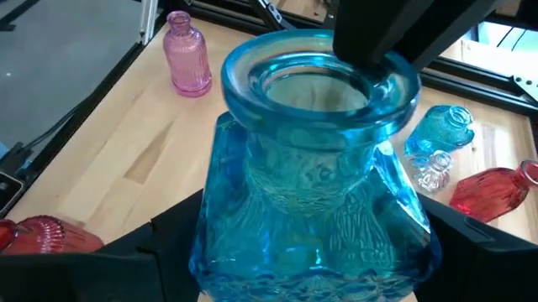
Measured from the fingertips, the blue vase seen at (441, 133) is 351 mm away.
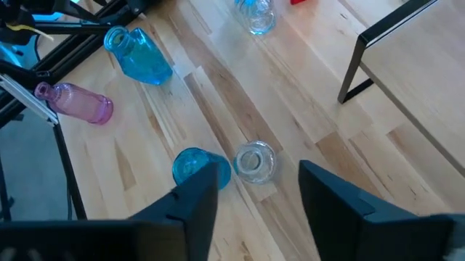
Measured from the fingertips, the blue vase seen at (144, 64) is 376 mm away.
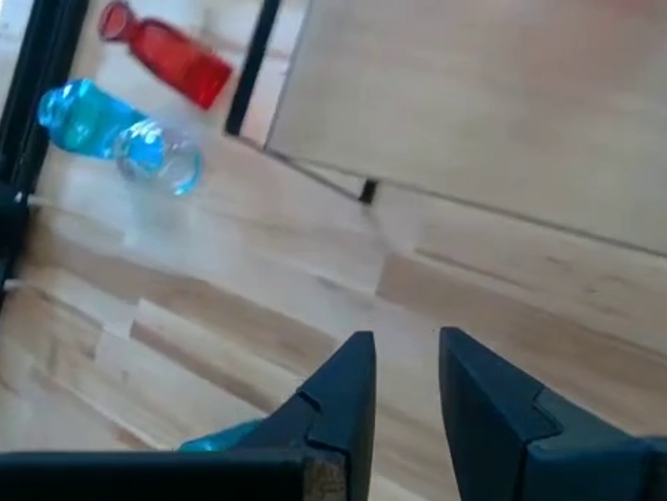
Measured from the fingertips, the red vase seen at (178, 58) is 428 mm away.
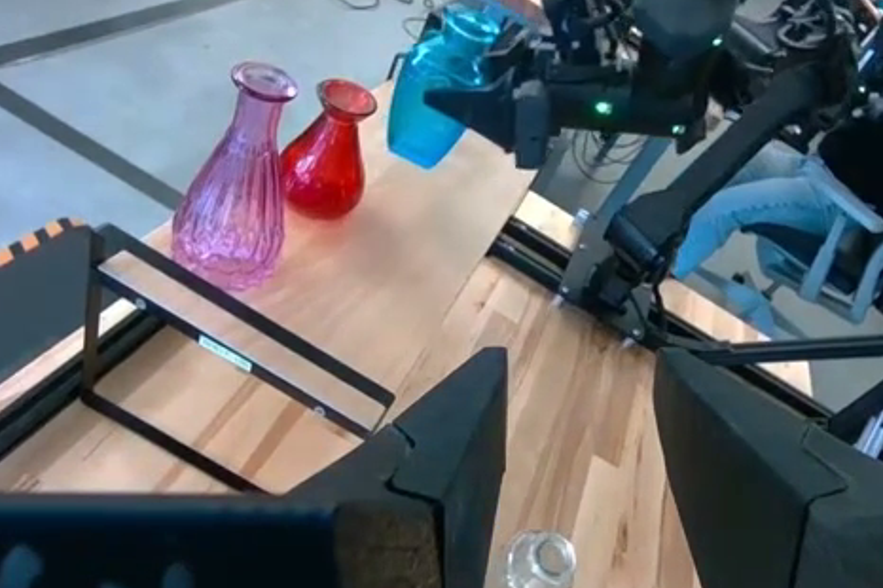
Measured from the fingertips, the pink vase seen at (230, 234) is 349 mm away.
